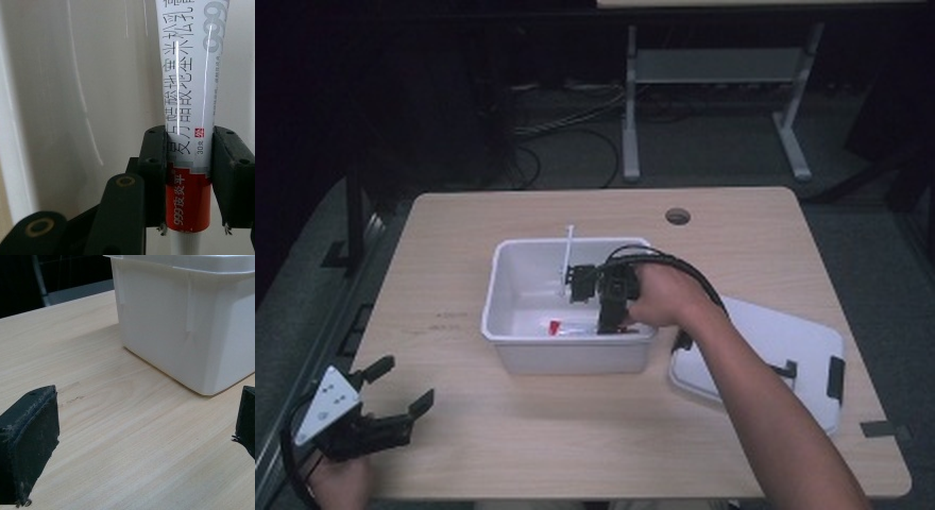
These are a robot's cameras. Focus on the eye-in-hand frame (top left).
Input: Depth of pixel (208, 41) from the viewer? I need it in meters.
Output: 0.077
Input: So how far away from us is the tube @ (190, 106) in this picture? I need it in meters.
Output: 0.084
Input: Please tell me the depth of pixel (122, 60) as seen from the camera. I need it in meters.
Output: 0.177
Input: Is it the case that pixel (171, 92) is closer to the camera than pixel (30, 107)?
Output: yes
